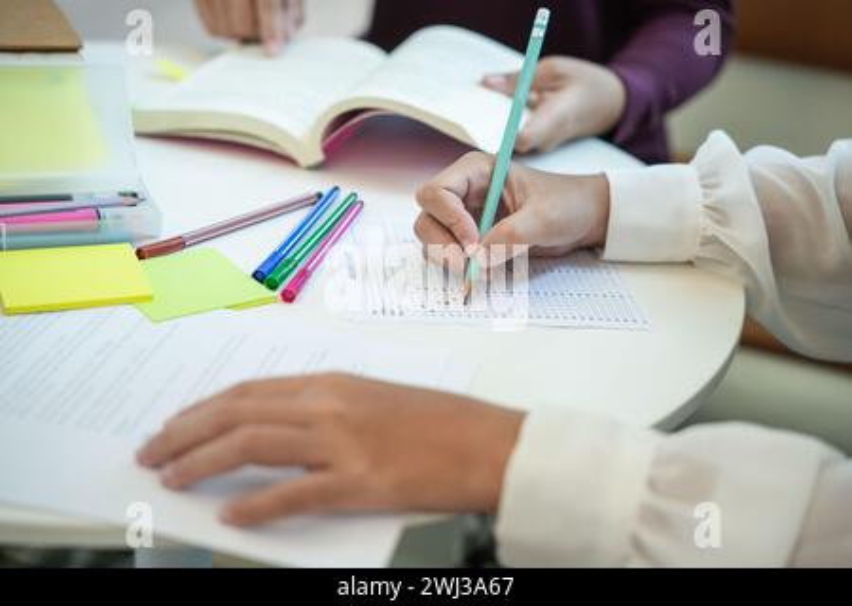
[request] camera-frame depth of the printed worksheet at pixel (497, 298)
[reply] The camera is 81.2 centimeters from the printed worksheet at pixel (497, 298).
